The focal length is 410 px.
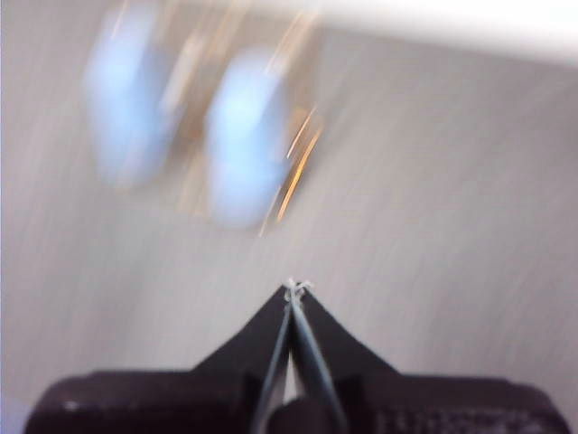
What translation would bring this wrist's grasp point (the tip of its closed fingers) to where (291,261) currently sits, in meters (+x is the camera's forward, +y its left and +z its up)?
(0.323, 0.006, -0.026)

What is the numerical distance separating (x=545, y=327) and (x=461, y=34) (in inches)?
20.72

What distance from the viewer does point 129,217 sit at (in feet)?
1.585

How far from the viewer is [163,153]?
54.3 centimetres

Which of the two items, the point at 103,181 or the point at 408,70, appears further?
the point at 408,70

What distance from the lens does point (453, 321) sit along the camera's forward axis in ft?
1.375

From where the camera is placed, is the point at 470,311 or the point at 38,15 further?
the point at 38,15

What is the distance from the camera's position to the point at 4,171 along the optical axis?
517 mm

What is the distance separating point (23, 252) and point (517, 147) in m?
0.635

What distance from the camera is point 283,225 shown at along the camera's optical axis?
48.4 cm

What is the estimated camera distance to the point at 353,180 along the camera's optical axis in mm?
528

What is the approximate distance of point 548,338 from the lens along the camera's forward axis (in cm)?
41.0

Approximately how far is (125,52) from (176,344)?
11.62 inches

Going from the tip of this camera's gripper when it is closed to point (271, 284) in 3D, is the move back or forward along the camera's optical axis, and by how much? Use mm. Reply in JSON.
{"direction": "forward", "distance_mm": 306}

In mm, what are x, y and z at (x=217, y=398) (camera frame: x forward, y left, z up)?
(53, 10, -24)

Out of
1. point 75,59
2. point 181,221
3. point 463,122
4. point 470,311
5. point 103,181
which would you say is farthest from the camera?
point 75,59

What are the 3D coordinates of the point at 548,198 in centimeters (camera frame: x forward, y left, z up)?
(51.8, -31.9, 2.2)

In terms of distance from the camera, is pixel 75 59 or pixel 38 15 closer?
pixel 75 59

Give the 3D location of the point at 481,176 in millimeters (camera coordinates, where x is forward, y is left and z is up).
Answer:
(536, -243, 51)

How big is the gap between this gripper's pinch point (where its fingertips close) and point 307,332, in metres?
0.037

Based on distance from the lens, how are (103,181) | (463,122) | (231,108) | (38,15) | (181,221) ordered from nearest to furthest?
(231,108), (181,221), (103,181), (463,122), (38,15)

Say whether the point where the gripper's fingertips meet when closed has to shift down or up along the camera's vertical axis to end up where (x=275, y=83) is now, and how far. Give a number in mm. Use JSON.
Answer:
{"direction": "up", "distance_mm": 153}

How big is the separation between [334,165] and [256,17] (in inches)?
14.21

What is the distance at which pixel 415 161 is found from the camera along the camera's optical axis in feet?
1.805

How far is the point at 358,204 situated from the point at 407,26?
408 mm

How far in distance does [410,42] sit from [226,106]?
0.462 meters

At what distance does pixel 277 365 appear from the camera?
0.319 ft
